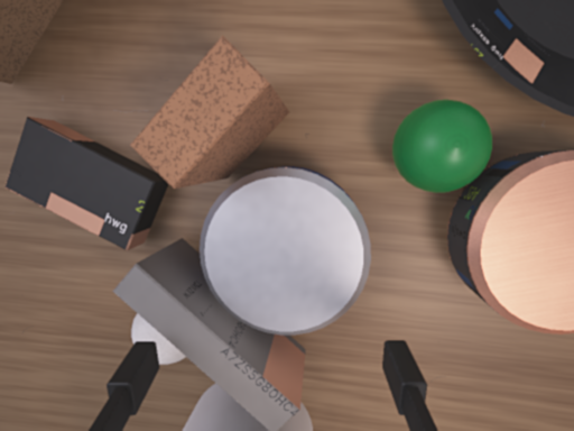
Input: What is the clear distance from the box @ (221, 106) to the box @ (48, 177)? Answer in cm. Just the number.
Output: 2.5
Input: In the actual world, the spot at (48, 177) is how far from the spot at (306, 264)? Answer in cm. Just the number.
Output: 14.8
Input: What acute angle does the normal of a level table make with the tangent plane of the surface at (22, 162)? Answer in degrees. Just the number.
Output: 90
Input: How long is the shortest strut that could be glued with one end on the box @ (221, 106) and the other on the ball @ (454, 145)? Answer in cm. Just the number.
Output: 5.4
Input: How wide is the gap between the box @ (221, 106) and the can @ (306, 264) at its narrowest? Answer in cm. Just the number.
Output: 0.8
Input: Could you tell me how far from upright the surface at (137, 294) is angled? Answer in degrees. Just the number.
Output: 90
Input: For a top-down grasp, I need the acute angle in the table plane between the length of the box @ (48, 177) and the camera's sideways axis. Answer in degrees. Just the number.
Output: 26
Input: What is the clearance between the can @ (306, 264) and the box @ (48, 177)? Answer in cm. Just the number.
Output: 3.5
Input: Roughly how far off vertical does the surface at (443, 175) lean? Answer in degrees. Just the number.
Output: 51
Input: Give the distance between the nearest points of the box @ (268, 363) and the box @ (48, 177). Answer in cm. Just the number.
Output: 1.5
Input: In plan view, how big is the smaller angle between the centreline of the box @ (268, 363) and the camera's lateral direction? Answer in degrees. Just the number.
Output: 42
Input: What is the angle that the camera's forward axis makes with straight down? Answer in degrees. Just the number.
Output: 11
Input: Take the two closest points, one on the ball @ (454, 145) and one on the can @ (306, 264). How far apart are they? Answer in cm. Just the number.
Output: 2.6
